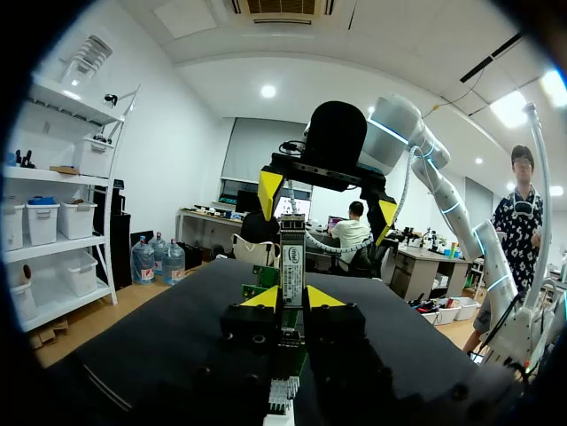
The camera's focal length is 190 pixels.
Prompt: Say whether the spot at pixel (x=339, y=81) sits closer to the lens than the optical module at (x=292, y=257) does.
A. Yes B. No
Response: B.

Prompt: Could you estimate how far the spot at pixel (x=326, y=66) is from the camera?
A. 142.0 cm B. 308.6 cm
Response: A.

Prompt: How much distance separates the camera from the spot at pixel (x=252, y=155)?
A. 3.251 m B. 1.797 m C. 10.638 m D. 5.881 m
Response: A.

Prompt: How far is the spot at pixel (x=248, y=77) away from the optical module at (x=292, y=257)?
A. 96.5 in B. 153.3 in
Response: A.

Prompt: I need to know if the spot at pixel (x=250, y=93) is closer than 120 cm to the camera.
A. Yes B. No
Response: B.

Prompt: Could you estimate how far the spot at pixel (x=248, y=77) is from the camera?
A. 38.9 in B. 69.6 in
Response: B.

